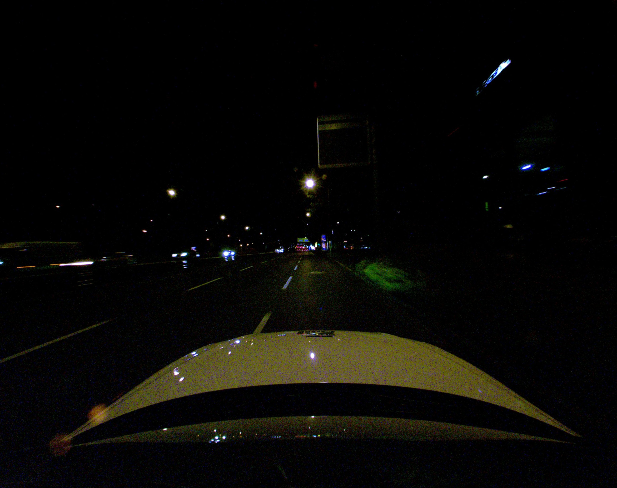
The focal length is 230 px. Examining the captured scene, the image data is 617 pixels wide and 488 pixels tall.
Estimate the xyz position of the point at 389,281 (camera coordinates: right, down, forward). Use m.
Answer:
(2.26, 1.11, 6.76)

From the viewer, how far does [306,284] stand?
875 centimetres

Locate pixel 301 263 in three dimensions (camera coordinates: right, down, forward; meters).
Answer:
(-0.92, 1.65, 18.16)

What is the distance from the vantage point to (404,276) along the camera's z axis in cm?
720

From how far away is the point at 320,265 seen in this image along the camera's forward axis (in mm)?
16302

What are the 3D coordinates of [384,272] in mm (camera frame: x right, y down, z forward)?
(2613, 1064, 8450)

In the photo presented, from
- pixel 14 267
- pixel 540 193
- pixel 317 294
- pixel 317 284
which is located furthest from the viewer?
pixel 14 267

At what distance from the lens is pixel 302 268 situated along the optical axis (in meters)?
14.6

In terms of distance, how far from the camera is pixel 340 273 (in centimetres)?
1190

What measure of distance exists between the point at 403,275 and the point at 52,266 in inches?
1102

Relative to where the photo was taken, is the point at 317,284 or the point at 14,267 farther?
the point at 14,267

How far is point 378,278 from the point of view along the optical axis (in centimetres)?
756

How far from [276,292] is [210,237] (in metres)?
78.2

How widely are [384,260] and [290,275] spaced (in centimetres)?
440

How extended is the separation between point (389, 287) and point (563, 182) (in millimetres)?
13274

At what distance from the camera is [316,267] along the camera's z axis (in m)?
14.7

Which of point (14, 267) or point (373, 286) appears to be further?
point (14, 267)

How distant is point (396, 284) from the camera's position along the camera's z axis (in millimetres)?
6014

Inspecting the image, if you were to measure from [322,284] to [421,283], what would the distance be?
3.77 metres

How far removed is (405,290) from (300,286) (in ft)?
12.3

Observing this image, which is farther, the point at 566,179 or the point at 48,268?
the point at 48,268

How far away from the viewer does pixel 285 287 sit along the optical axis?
326 inches

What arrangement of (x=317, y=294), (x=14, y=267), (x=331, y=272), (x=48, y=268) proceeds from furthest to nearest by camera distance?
1. (x=48, y=268)
2. (x=14, y=267)
3. (x=331, y=272)
4. (x=317, y=294)
